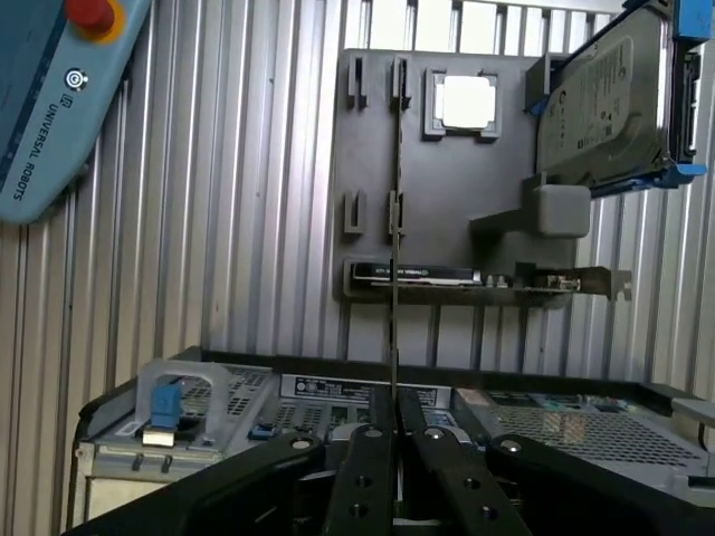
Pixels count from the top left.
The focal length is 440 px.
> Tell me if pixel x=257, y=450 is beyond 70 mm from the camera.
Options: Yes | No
Yes
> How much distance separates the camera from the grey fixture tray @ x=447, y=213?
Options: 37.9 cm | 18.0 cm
37.9 cm
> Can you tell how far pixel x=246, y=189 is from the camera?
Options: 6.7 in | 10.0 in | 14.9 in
14.9 in
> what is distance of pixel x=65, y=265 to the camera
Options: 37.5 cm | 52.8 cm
37.5 cm
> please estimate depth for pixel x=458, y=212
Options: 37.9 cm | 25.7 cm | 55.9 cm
37.9 cm
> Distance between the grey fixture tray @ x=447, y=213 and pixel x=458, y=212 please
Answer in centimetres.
1.0 cm
